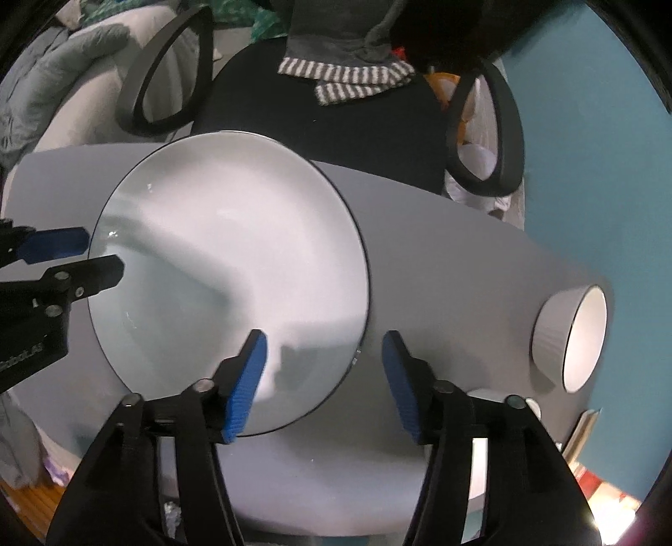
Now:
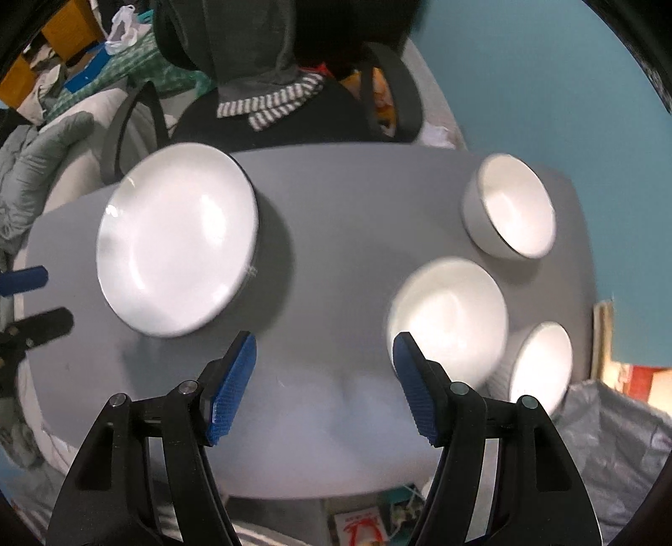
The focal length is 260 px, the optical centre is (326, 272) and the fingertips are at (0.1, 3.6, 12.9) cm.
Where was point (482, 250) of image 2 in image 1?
[534, 362]
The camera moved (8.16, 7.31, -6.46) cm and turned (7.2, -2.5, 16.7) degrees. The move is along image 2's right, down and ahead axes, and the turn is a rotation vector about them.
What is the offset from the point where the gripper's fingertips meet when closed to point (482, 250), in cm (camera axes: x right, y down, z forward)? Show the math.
In image 1: (534, 362)
Lens distortion: too large to triangulate
Estimated depth ≈ 23.8 cm
Right of the camera ≈ 16.5 cm
Down from the camera ≈ -2.4 cm
From the fingertips = (right, down, depth) − fingertips = (16.5, -2.4, 23.8) − (0.1, 3.6, 12.9) = (16.4, -6.0, 10.9) cm
Between the fingers? no
